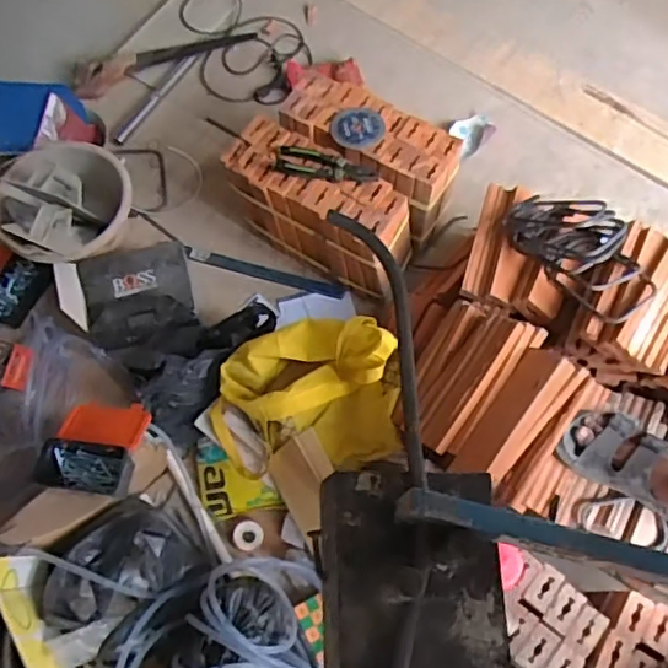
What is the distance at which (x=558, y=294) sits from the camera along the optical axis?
44.32 inches

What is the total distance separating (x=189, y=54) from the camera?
1.589 meters

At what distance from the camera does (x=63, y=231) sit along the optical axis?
51.01 inches

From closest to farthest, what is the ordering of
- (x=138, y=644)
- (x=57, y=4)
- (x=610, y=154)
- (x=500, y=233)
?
(x=138, y=644)
(x=500, y=233)
(x=610, y=154)
(x=57, y=4)

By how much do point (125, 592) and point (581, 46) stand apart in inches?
60.13

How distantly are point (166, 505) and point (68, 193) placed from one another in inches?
23.59

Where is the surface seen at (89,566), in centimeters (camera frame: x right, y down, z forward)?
(-37.8, 35.9, 106.6)

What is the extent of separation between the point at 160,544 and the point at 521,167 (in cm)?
106.3

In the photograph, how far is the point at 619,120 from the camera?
1553mm

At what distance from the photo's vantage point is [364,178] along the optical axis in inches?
48.89

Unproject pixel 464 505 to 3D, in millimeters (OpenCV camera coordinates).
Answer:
(56, 74, 297)

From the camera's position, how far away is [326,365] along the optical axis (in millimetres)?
1220

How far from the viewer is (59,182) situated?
1.254 m

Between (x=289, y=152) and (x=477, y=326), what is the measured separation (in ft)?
1.531

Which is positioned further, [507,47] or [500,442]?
[507,47]

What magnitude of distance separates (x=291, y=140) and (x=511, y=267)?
462 mm

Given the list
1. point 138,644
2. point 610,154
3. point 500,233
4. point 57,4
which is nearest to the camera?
point 138,644

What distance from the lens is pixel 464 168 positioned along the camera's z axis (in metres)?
1.505

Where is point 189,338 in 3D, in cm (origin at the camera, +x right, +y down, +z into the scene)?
(-27.3, 0.8, 130.8)

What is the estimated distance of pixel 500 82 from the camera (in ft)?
5.274

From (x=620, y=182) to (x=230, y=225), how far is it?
86.3cm

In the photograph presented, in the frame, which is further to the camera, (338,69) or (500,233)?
(338,69)
